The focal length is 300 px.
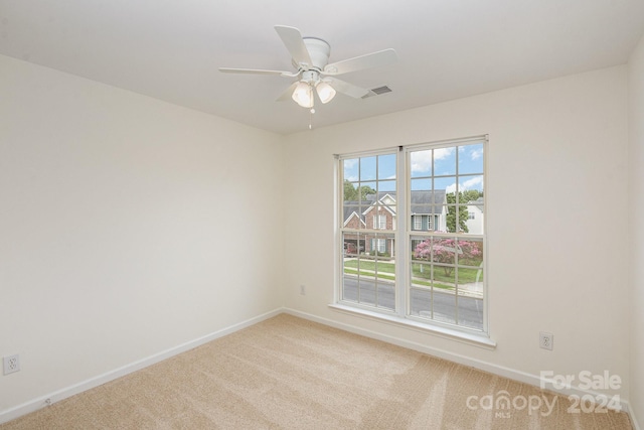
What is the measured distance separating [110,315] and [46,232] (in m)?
0.86

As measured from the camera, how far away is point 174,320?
10.2 feet

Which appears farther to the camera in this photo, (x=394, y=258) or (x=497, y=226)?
(x=394, y=258)

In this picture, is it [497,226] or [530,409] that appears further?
[497,226]

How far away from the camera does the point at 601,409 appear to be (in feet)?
7.32

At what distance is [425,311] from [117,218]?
317cm

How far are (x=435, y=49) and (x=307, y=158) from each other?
229 centimetres

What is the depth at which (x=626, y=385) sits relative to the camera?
2223 millimetres

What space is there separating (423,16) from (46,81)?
2.72 m

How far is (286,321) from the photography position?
398 centimetres

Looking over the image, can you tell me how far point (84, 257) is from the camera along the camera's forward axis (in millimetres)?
2465

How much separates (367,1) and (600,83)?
201 centimetres

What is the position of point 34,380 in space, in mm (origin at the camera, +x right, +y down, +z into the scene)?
(-2129, 1223, 2225)

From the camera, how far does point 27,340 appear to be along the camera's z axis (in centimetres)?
220

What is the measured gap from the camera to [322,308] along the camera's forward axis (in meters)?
3.93

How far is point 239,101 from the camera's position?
2.96m

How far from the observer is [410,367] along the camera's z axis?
2826 millimetres

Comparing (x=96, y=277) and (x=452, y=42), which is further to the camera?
(x=96, y=277)

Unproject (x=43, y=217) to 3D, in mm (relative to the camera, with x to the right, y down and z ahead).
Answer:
(-2097, 15, 2262)

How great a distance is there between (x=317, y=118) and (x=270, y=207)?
54.7 inches

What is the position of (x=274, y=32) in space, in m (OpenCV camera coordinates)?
(-0.29, -1.12, 1.84)

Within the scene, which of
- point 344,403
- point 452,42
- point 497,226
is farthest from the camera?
point 497,226

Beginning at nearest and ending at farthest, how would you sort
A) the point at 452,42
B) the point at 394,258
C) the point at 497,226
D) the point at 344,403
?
the point at 452,42 → the point at 344,403 → the point at 497,226 → the point at 394,258
